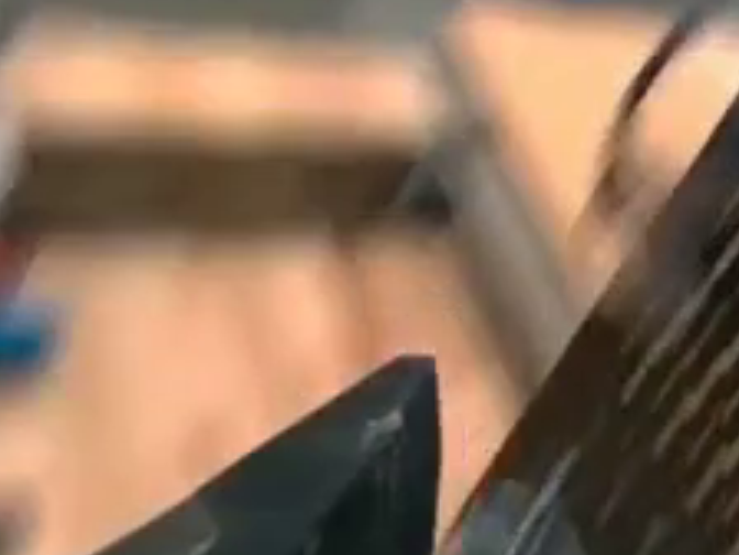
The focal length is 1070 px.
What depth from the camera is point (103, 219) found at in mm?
666

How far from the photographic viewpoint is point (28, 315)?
1.886ft

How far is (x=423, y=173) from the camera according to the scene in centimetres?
76.0

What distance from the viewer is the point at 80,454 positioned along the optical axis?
0.568 m

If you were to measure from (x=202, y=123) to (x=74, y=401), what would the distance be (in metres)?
0.224

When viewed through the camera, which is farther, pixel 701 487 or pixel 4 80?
pixel 4 80

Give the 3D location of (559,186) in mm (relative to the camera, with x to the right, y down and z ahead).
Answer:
(151, -72, 830)

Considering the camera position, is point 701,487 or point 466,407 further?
point 466,407

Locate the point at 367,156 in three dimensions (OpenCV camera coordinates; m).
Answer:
(0.002, -0.085, 0.755)

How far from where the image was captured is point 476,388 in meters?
0.667

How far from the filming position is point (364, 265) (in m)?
0.710

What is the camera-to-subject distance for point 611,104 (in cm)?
93.7

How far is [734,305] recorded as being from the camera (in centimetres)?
35.0

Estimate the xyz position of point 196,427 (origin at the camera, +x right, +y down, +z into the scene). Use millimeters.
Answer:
(-87, 79, 596)

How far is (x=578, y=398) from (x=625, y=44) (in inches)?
25.80

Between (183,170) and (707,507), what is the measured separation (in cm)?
42.7

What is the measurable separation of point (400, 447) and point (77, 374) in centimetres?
53.5

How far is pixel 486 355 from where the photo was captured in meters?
0.689

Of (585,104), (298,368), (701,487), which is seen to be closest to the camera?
(701,487)

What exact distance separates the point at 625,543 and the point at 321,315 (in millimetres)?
292

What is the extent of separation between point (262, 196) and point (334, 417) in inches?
24.62

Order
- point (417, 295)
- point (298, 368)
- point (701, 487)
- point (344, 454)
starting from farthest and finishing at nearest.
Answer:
point (417, 295) → point (298, 368) → point (701, 487) → point (344, 454)

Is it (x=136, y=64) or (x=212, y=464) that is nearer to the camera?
(x=212, y=464)
